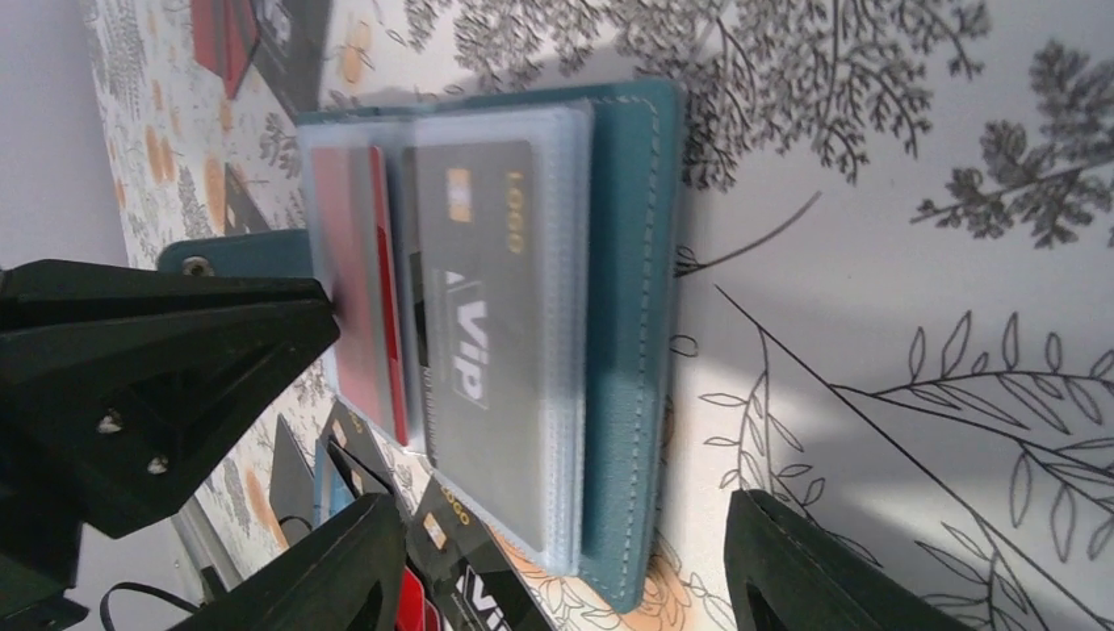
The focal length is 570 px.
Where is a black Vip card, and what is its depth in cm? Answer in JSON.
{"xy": [473, 178], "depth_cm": 11.5}
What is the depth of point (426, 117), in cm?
12.6
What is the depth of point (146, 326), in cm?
15.0
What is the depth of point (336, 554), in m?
0.07
